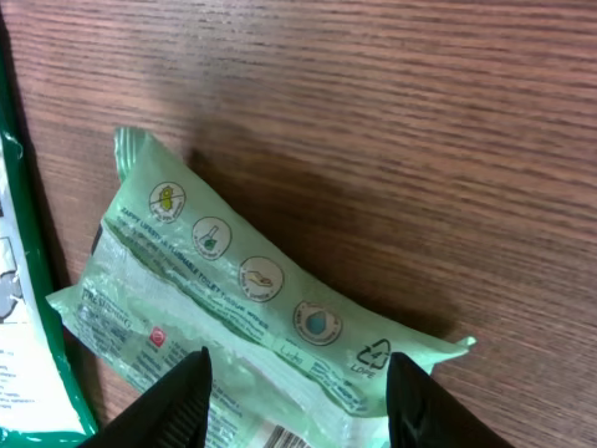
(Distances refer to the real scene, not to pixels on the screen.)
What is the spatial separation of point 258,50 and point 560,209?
0.099 metres

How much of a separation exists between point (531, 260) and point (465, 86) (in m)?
0.050

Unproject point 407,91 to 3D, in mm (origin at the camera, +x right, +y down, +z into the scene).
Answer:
(31, -37, 113)

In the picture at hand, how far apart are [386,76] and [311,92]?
23 millimetres

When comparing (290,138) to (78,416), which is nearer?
(290,138)

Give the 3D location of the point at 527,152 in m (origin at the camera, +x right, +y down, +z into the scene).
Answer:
(0.060, -0.019, 0.105)

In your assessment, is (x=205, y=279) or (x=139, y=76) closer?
(x=205, y=279)

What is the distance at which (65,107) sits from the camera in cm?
16.3

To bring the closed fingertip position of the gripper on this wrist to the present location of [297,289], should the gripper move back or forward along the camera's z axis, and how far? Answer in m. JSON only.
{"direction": "forward", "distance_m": 0.021}

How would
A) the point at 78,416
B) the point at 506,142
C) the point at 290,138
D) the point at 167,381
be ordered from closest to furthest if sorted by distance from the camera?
the point at 167,381 → the point at 506,142 → the point at 290,138 → the point at 78,416

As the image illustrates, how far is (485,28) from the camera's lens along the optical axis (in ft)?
0.339

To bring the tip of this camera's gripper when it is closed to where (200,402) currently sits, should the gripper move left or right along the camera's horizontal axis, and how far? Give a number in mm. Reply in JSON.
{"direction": "left", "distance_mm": 21}

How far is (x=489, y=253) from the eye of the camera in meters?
0.113

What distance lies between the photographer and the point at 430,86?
0.111 m

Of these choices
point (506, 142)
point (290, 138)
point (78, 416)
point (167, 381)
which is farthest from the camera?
point (78, 416)

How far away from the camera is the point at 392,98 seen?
11.5 centimetres

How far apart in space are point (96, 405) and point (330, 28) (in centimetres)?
19.4

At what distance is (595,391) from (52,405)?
214mm

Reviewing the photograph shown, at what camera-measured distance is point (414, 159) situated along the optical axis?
116mm

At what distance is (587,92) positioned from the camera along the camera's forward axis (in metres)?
0.098

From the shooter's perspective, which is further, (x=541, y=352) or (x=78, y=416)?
(x=78, y=416)

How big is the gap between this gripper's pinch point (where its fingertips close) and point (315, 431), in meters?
0.035

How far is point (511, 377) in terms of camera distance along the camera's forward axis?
4.60 inches

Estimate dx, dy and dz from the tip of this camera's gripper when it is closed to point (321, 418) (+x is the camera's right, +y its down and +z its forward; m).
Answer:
(0.007, 0.021, 0.021)

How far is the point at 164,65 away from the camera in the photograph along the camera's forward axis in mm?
142

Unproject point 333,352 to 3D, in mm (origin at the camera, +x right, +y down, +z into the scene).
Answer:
(10, 35, 111)

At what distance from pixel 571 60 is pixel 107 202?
0.533 feet
